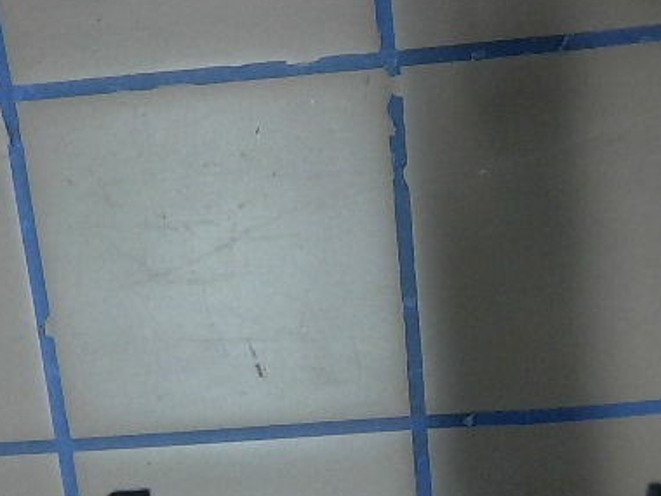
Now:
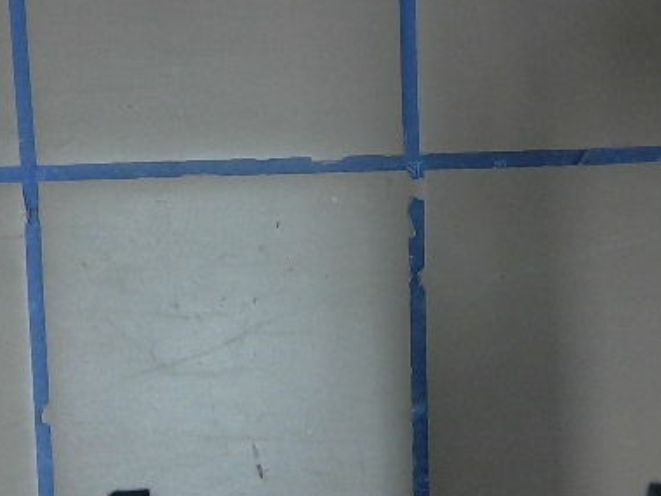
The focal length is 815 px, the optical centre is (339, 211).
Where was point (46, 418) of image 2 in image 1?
[48, 331]
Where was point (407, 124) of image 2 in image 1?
[382, 19]
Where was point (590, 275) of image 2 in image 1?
[575, 163]
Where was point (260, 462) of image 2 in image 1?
[258, 361]
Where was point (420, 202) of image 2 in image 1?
[398, 99]
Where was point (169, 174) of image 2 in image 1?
[145, 86]
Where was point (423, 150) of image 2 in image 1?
[399, 46]
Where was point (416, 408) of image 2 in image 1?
[406, 302]
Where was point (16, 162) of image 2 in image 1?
out of view
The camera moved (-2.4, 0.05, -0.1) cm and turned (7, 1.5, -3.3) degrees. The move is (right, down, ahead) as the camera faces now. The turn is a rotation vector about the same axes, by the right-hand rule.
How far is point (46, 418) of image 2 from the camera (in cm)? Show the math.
Same point in image 1: (48, 331)
Lens distortion: small
With the camera's turn undone = (48, 331) rotated by (-7, -1.5, 3.3) degrees = (6, 418)
Shift in x = 6 - 46 = -40 px
Pixels from centre = 6 - 339 = -333 px
Depth = (focal length * move right - pixels from centre * move ahead) / shift = (815 * (-2.4) - (-333) * (-0.1)) / (-40) = (-1956 - 33.3) / (-40) = -1989.3 / (-40) = 49.7 cm
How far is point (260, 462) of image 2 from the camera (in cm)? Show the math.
Same point in image 1: (258, 361)
Lens distortion: small
With the camera's turn undone = (258, 361) rotated by (-7, -1.5, 3.3) degrees = (222, 462)
Shift in x = 222 - 260 = -38 px
Pixels from centre = 222 - 339 = -117 px
Depth = (focal length * move right - pixels from centre * move ahead) / shift = (815 * (-2.4) - (-117) * (-0.1)) / (-38) = (-1956 - 11.7) / (-38) = -1967.7 / (-38) = 51.8 cm
